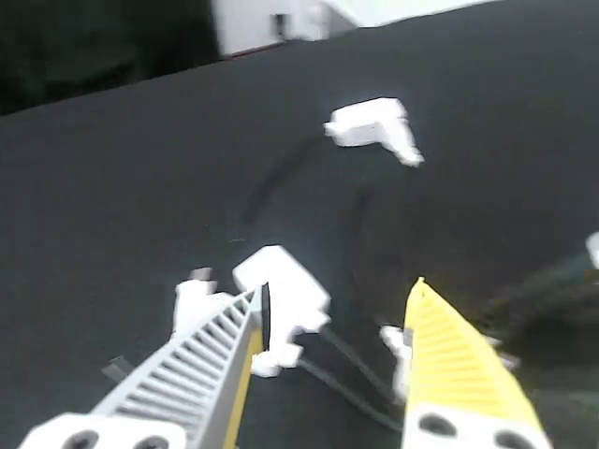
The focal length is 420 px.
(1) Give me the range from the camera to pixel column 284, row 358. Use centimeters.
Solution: 22 cm.
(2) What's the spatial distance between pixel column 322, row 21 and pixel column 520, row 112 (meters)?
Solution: 1.27 m.
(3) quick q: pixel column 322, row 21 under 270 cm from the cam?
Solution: Yes.
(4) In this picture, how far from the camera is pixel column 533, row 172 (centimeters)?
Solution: 32 cm.
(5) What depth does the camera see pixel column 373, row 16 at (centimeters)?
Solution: 114 cm.
